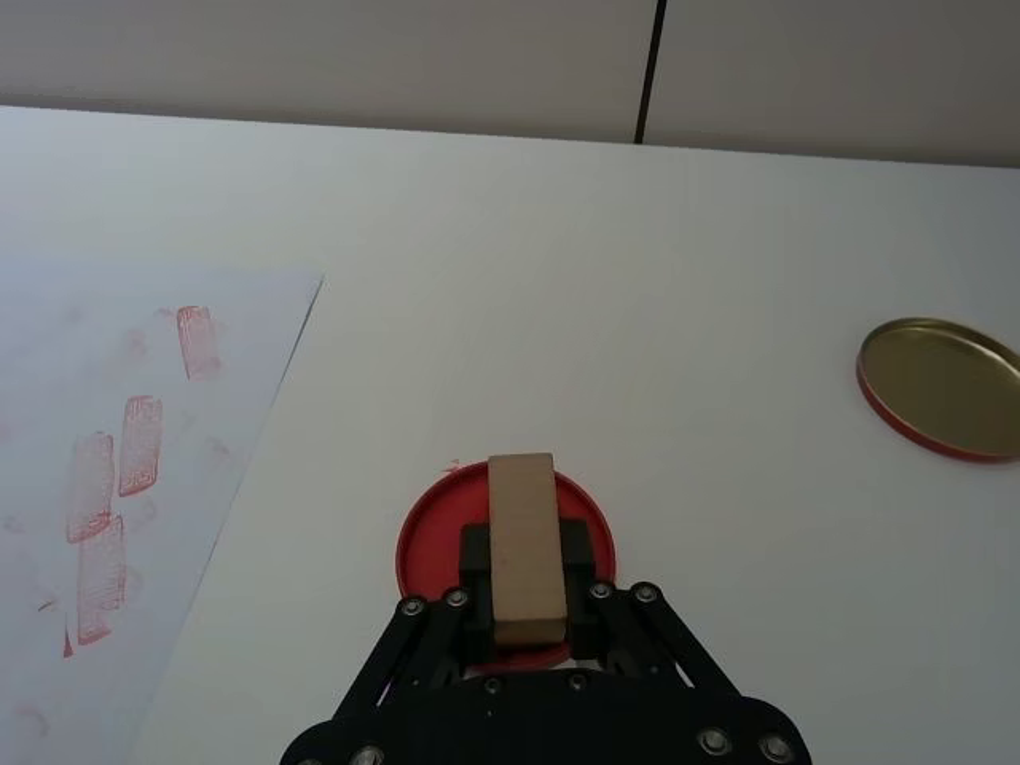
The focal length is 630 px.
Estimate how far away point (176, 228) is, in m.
0.284
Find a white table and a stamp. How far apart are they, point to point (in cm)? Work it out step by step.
White table: at (480, 241), depth ≈ 27.9 cm
Stamp: at (526, 547), depth ≈ 16.2 cm
Difference in the image plane ≈ 10.7 cm
Depth difference = 27.9 - 16.2 = 11.7 cm
Total distance = sqrt(difference in the image plane^2 + depth difference^2) = sqrt(10.7^2 + 11.7^2) = 15.9 cm
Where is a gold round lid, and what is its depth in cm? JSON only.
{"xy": [939, 368], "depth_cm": 23.2}
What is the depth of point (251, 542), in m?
0.195
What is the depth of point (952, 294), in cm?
26.0
